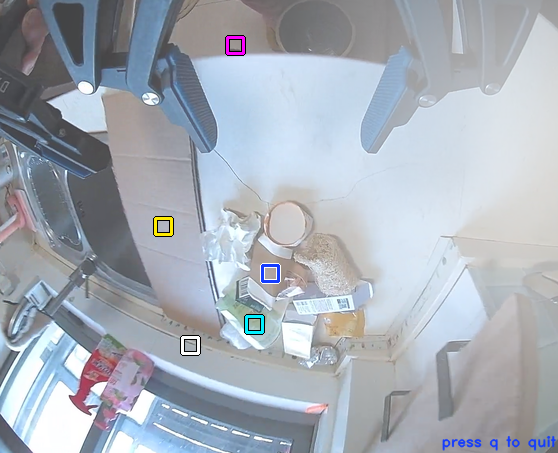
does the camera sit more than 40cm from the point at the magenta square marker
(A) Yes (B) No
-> A
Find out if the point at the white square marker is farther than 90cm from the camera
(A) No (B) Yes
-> A
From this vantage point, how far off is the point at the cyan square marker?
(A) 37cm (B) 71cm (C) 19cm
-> A
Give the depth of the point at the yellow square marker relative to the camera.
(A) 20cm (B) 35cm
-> B
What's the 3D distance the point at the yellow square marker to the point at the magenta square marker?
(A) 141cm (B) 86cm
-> B
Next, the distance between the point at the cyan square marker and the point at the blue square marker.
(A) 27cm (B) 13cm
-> B
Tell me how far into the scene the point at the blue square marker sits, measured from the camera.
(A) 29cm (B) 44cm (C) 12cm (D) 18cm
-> A
